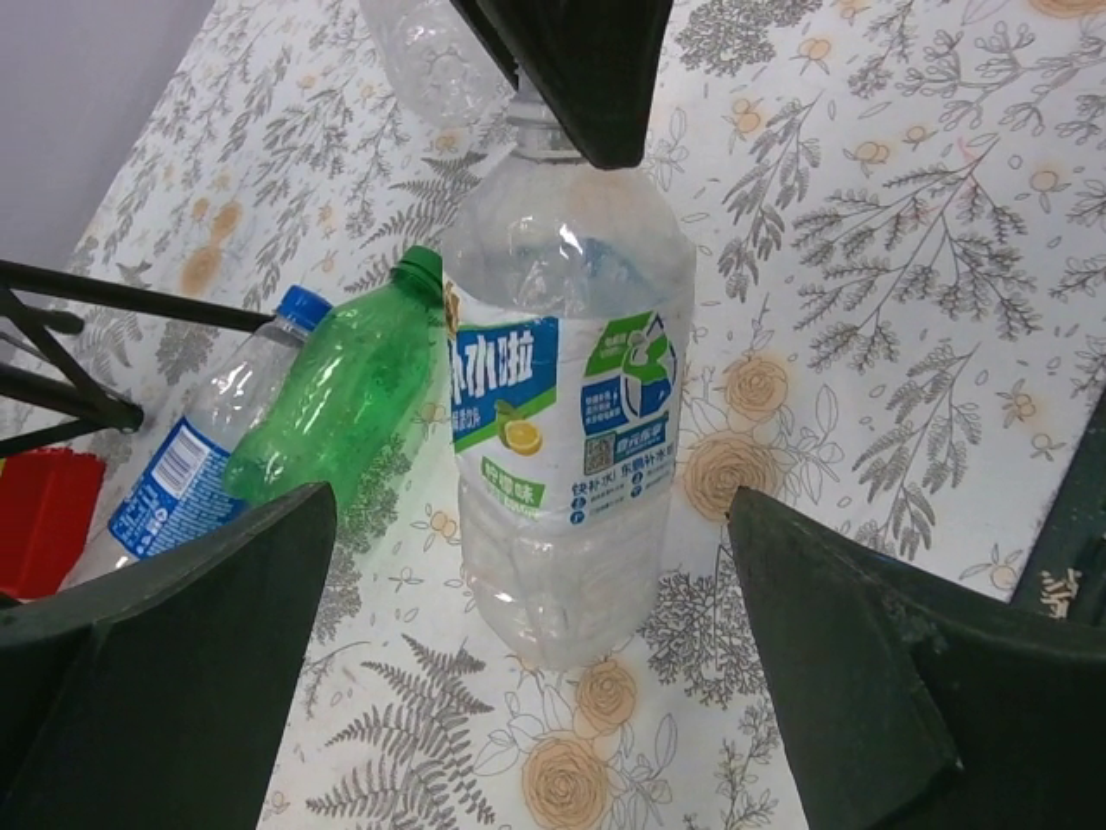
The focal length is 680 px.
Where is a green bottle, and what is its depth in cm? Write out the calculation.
Location: (358, 379)
Opposite edges: (301, 352), (406, 422)
Size in pixels = sqrt((406 - 301)^2 + (422 - 352)^2) = 126 px
Real size: about 6.3 cm
Depth = focal length * real size / size in pixels = 680 * 6.3 / 126 = 34.0 cm
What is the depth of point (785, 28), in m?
0.340
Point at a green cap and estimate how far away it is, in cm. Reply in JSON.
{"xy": [417, 272], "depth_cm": 36.0}
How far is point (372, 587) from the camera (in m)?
0.352
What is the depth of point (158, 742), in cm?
8.2
